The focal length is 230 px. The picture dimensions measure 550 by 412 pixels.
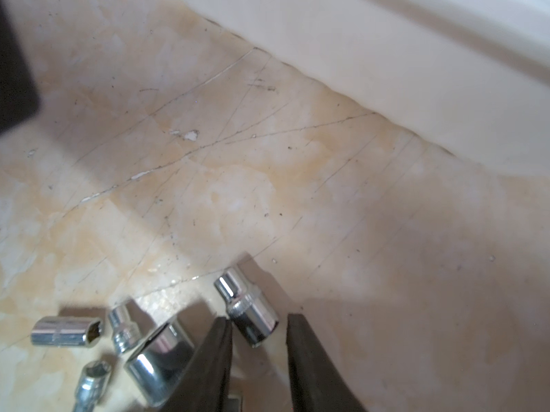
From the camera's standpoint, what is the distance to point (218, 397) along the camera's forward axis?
7.0cm

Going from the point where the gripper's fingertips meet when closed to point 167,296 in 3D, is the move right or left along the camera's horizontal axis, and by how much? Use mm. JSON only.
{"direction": "left", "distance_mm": 44}

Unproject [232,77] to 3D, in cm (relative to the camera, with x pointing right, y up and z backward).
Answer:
(-2.3, 6.5, -12.2)

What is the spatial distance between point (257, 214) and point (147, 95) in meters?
0.086

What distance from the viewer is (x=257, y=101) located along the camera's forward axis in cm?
12.1

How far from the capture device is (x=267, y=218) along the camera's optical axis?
11.3cm

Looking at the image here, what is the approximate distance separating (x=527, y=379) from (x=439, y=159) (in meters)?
0.093

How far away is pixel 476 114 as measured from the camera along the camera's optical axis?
83 millimetres

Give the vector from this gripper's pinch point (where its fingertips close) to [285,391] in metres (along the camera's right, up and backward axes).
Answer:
(0.012, -0.027, -0.008)

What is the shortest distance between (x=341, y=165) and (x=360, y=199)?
0.059ft

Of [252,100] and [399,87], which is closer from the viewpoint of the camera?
[399,87]

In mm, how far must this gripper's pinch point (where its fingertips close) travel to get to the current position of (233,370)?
24

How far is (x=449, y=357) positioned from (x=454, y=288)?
27 millimetres

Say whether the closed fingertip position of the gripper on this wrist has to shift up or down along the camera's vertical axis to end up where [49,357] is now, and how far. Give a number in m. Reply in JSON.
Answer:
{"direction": "down", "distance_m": 0.018}

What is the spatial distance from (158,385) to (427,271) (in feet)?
0.398

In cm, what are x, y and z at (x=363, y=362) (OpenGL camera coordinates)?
(3.8, -6.4, -10.6)

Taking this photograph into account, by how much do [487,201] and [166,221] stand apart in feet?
0.502

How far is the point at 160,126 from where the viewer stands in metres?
0.118

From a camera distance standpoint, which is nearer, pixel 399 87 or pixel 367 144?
pixel 399 87

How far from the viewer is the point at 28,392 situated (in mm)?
100

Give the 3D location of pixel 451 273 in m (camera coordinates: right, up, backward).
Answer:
(0.079, -0.028, -0.112)

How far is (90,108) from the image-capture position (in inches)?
4.68

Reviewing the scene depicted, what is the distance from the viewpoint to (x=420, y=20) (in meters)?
0.061

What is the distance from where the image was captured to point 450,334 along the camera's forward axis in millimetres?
108
